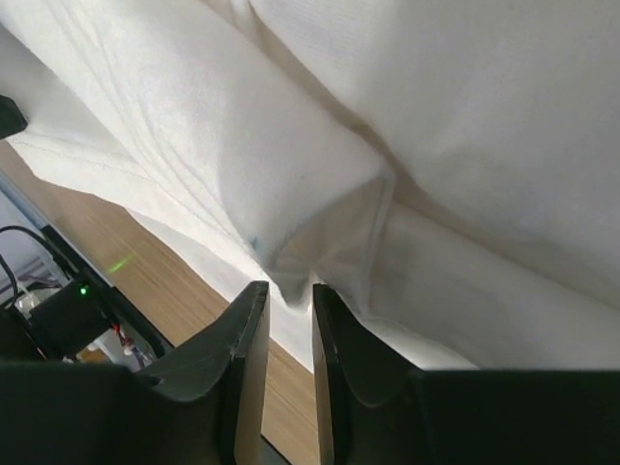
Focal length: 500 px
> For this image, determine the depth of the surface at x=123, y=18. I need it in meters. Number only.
0.122
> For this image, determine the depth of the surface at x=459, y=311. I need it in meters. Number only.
0.108
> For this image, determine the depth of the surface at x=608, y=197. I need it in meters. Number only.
0.070
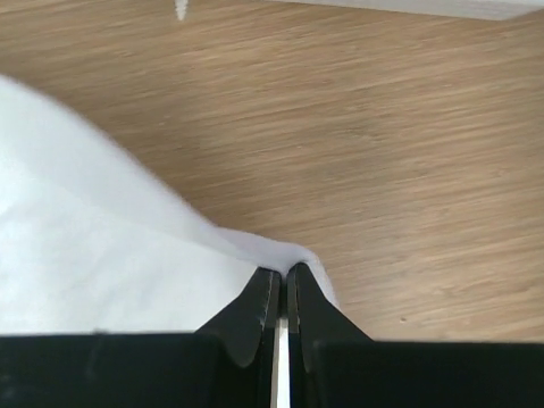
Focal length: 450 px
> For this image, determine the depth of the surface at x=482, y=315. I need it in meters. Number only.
0.323
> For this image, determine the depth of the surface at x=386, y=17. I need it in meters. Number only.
0.336
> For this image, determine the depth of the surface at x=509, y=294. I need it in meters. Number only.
0.323
